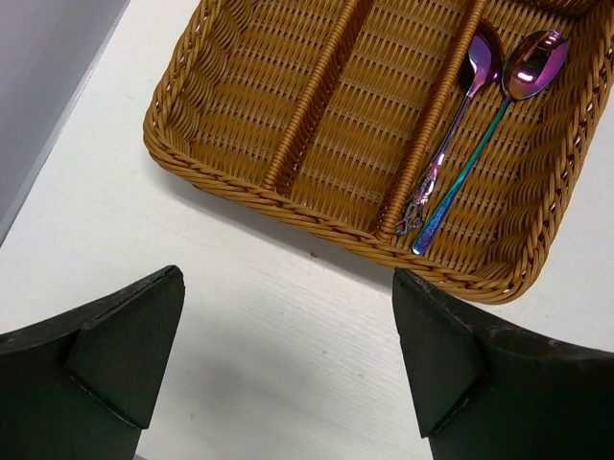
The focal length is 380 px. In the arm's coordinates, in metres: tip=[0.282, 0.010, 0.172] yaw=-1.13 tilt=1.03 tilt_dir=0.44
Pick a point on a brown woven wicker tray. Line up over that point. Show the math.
Brown woven wicker tray: pixel (303, 110)
Where the gripper would land: (292, 282)
Error right in the image: about 0.008 m
Error up in the image: about 0.119 m
Image right, in the arm's axes = (cos(yaw), sin(yaw)) = (cos(-1.13), sin(-1.13)) = (0.427, -0.904)
Image up, in the arm's axes = (-sin(yaw), cos(yaw)) = (0.904, 0.427)
Move = error right * image right + error up * image up = 0.008 * (0.427, -0.904) + 0.119 * (0.904, 0.427) = (0.111, 0.044) m
New position = tip + move = (0.282, 0.010) + (0.111, 0.044) = (0.393, 0.054) m
Length of the move = sqrt(0.111^2 + 0.044^2) = 0.119 m
Already lined up (within 0.02 m)? 0.119 >= 0.02, so no
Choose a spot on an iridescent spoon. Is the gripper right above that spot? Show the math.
Iridescent spoon: pixel (533, 64)
Where the gripper would land: (292, 282)
Error right in the image: about 0.190 m
Error up in the image: about 0.170 m
Image right, in the arm's axes = (cos(yaw), sin(yaw)) = (cos(-1.13), sin(-1.13)) = (0.427, -0.904)
Image up, in the arm's axes = (-sin(yaw), cos(yaw)) = (0.904, 0.427)
Move = error right * image right + error up * image up = 0.190 * (0.427, -0.904) + 0.170 * (0.904, 0.427) = (0.235, -0.099) m
New position = tip + move = (0.282, 0.010) + (0.235, -0.099) = (0.517, -0.089) m
Length of the move = sqrt(0.235^2 + (-0.099)^2) = 0.255 m
Lined up (within 0.02 m)? 0.255 >= 0.02, so no
